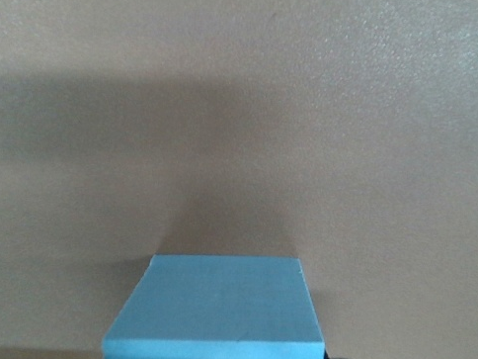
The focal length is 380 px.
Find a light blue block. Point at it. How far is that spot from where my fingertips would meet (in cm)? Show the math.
Where the fingertips would meet: at (224, 335), depth: about 16.4 cm
Light blue block: at (212, 347), depth: about 10.3 cm
Ahead = object depth - fingertip depth = 10.3 - 16.4 = -6.1 cm
Right of the fingertips: about 0.1 cm
Down from the fingertips: about -1.9 cm
Straight-line distance = sqrt(ahead^2 + right^2 + down^2) = sqrt((-6.1)^2 + 0.1^2 + (-1.9)^2) = 6.4 cm
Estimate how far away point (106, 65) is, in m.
0.137
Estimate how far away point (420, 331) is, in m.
0.170
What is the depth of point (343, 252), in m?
0.159
